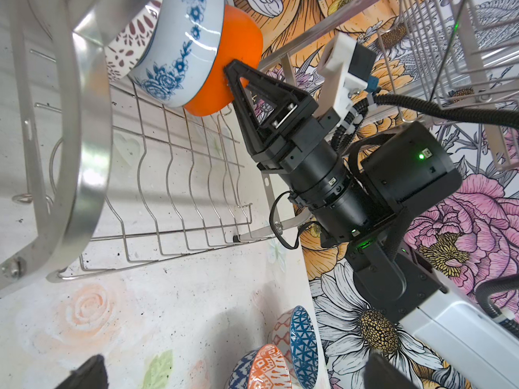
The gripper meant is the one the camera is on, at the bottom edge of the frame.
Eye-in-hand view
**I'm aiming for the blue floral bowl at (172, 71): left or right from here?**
left

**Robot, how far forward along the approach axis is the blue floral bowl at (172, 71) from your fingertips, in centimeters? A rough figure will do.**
17cm

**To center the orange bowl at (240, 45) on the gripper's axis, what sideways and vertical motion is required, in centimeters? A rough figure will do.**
right: 1cm; up: 11cm

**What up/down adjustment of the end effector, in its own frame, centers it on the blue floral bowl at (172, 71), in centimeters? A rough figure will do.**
up: 9cm

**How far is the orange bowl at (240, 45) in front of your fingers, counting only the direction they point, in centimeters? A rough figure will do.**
21cm

